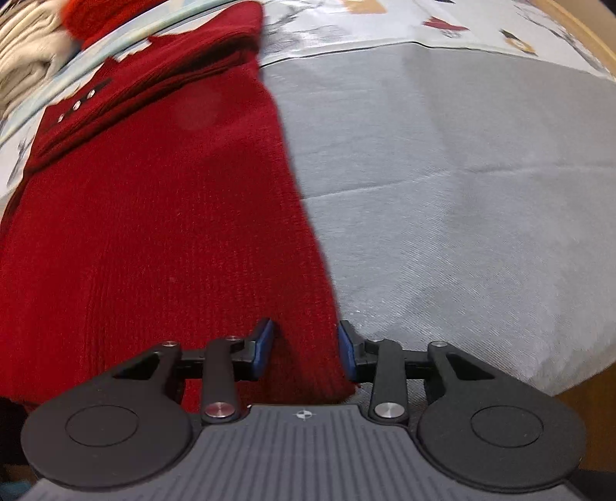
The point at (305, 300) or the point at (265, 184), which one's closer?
point at (305, 300)

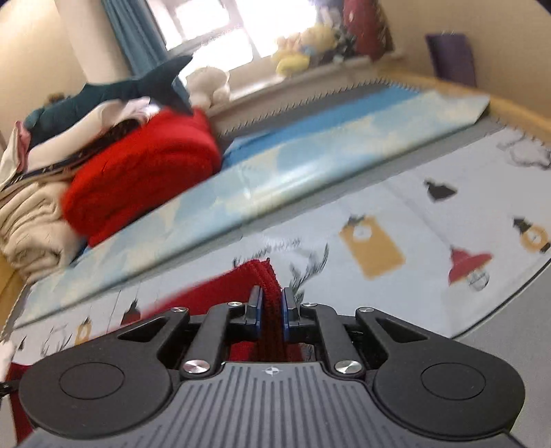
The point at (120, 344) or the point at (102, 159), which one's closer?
point at (120, 344)

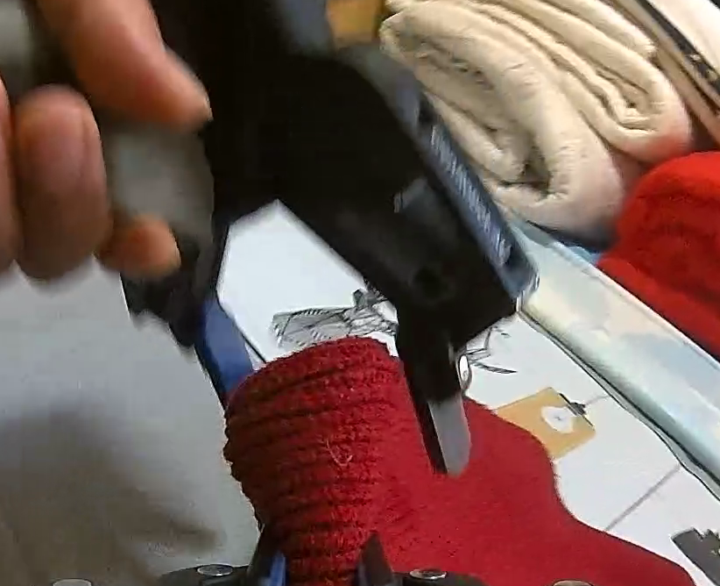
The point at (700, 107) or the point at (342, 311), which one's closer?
point at (342, 311)

